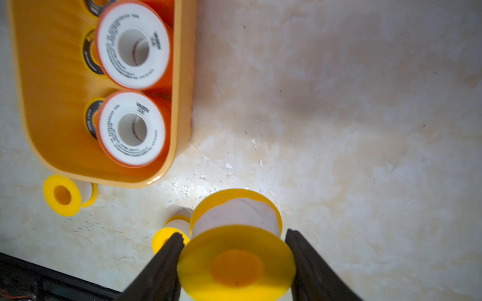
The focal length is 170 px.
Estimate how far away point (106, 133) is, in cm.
17.2
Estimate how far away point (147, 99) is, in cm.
16.5
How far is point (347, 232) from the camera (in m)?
0.209
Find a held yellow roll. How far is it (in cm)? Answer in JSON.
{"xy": [236, 269], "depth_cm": 7.7}
